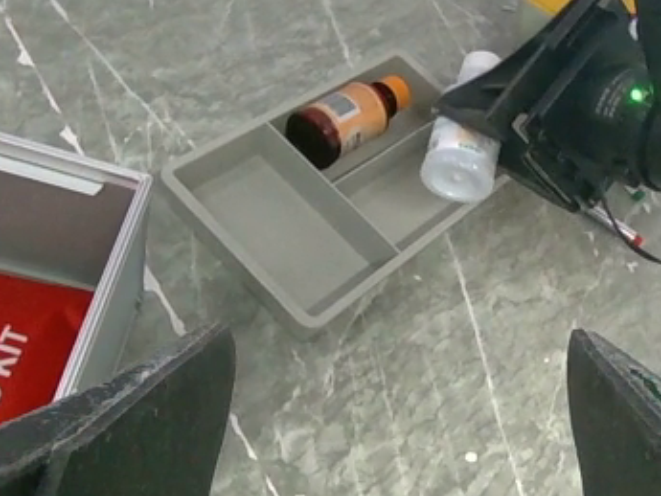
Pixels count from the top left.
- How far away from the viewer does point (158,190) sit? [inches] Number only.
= 20.4
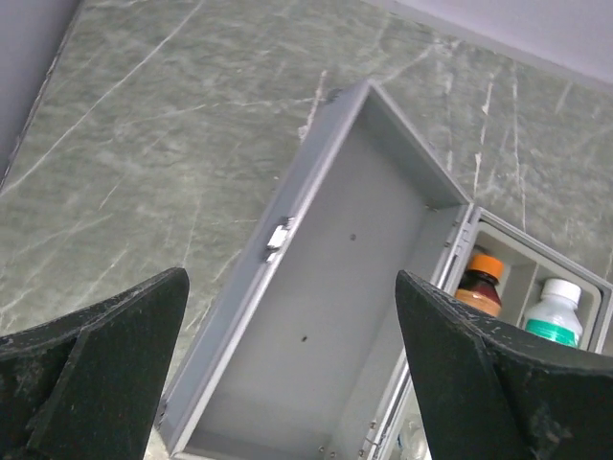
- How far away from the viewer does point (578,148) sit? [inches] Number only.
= 20.3
